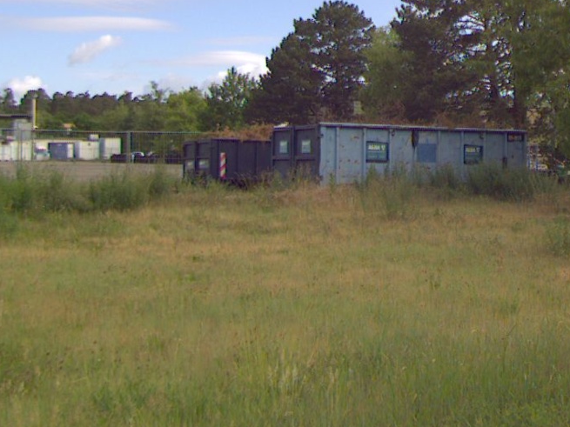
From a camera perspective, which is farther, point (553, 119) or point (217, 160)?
point (217, 160)

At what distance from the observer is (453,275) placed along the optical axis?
9528 mm

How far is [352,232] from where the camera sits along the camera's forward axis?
13.6 metres

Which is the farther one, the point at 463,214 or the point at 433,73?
the point at 433,73

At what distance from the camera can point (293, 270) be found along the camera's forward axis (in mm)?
9995

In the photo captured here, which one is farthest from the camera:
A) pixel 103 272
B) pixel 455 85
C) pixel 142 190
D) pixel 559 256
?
pixel 455 85

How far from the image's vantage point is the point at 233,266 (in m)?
10.5

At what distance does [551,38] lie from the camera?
17.8 m

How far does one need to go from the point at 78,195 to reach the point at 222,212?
8.62 ft

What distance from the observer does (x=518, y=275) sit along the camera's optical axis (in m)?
9.32

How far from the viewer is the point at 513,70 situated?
2311 cm

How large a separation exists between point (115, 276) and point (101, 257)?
1.46m

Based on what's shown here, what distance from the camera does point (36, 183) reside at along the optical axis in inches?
642

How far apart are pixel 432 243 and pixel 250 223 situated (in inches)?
144

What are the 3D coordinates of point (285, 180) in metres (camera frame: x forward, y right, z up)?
(18.25, 0.05, 0.68)

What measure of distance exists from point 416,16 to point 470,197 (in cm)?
3971

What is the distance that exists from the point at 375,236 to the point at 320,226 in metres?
1.50

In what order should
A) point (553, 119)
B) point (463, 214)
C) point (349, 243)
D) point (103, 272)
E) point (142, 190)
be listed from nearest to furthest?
point (103, 272) → point (349, 243) → point (463, 214) → point (142, 190) → point (553, 119)

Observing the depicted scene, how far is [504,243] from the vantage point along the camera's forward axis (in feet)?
38.3

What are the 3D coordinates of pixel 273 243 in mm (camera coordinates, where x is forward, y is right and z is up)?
(12451, -135, -396)

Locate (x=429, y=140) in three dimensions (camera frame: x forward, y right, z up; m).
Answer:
(21.44, 3.67, 1.76)

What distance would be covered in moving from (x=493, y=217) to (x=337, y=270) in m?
6.34

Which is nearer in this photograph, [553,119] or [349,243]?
[349,243]
